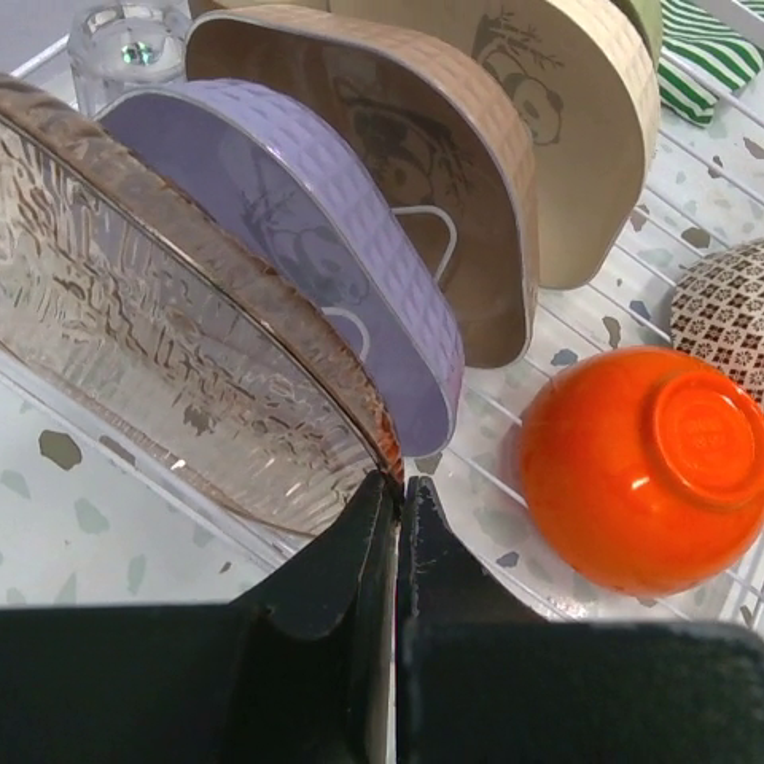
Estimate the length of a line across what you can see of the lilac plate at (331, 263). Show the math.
True size ~ 11.1 cm
Edges: (176, 82), (459, 390)
Size in the image = sqrt((459 - 176)**2 + (390 - 82)**2) = 418 px
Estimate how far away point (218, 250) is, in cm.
12.2
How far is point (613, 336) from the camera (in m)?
0.338
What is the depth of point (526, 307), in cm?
21.0
